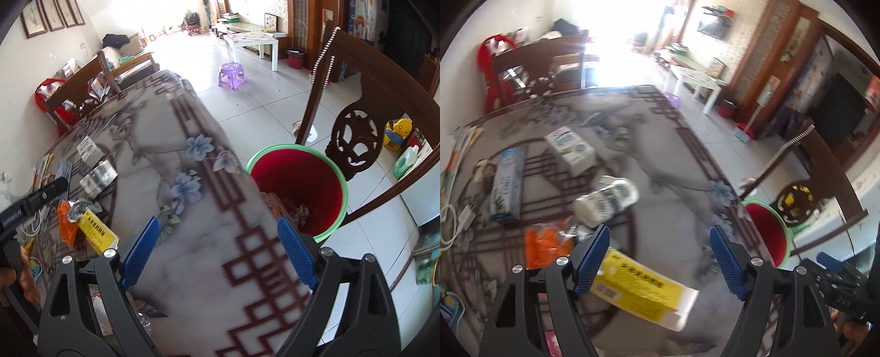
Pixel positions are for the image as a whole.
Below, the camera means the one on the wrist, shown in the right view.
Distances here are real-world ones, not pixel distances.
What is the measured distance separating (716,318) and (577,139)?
40.3cm

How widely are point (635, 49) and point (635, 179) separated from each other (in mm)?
4880

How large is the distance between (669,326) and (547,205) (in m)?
0.270

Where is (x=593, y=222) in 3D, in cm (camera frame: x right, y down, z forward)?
(-9.6, 5.3, 22.6)

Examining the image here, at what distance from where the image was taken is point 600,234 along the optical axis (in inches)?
3.96

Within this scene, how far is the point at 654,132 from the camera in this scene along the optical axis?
0.409 metres

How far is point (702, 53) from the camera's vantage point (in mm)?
2369

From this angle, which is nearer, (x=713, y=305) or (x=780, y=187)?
(x=713, y=305)

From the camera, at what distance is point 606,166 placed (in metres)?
0.316

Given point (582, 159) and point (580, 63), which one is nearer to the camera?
point (582, 159)

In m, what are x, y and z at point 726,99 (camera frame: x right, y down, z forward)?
(0.995, -1.306, 2.177)

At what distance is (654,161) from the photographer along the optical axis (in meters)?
0.352

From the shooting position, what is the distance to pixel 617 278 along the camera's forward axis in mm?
171

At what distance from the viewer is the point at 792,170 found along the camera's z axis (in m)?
2.002

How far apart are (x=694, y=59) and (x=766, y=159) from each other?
234.5cm

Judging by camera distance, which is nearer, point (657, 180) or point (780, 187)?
point (657, 180)

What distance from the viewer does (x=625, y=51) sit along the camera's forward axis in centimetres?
331.4
